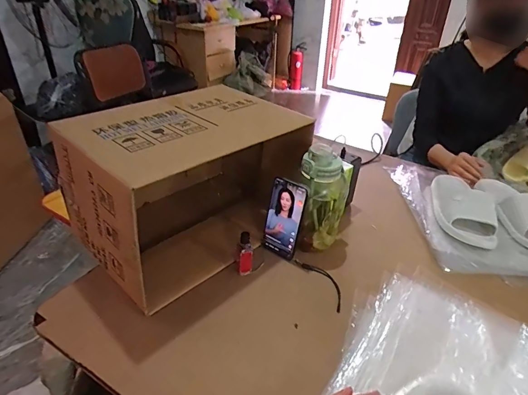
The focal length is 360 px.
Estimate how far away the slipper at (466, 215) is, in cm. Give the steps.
Edge pixels: (430, 193), (498, 227)
Physical size parallel to the image plane ≈ 18.0 cm
Size in the image = √((498 − 430)² + (227 − 193)²) = 76 px
Distance from the camera = focal length × physical size ÷ size in the image = 360 × 18.0 ÷ 76 = 85.3 cm
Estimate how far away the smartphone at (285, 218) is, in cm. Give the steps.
Edge pixels: (292, 181), (275, 253)
Physical size parallel to the image plane ≈ 14.1 cm
Size in the image = √((292 − 275)² + (253 − 181)²) = 74 px
Distance from the camera = focal length × physical size ÷ size in the image = 360 × 14.1 ÷ 74 = 68.6 cm
